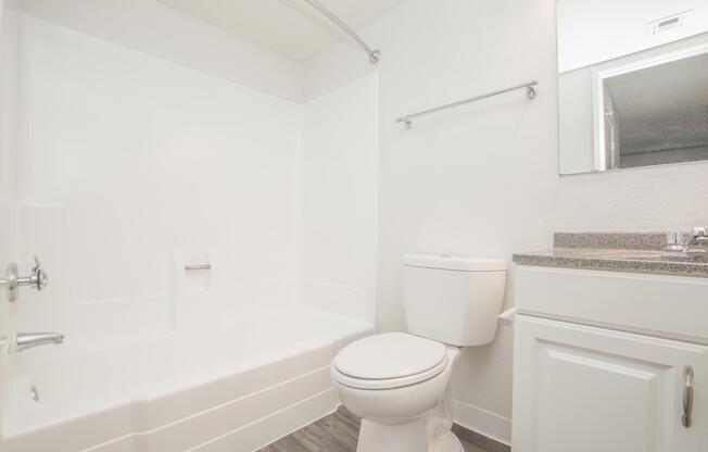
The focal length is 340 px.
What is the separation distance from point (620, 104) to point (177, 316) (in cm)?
227

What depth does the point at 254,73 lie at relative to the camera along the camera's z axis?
90.7 inches

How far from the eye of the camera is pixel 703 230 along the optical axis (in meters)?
0.97

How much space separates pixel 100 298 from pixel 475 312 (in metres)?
1.78

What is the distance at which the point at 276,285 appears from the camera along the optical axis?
2391 millimetres

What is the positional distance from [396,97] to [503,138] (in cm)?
70

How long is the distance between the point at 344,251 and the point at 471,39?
1.38m

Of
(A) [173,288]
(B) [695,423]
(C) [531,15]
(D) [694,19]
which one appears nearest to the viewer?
(B) [695,423]

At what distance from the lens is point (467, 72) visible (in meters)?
1.65

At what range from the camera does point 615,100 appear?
4.11ft

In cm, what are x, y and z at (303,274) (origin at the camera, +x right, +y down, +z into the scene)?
(-38, 36, 251)

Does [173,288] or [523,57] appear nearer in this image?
[523,57]

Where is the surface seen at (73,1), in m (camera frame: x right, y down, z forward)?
(-1.33, -1.06, 1.60)

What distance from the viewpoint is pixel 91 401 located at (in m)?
1.13

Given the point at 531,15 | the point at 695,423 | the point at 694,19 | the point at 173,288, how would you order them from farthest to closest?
the point at 173,288
the point at 531,15
the point at 694,19
the point at 695,423

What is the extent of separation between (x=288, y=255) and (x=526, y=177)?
65.1 inches

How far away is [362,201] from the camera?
2.12 meters

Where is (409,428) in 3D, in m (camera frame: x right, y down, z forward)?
(0.20, 0.73, 1.22)

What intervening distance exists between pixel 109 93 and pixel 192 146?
1.48 feet

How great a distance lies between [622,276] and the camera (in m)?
0.83

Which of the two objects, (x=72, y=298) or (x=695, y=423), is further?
(x=72, y=298)

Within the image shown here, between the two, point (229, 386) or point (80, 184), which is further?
point (80, 184)

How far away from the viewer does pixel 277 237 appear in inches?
95.1
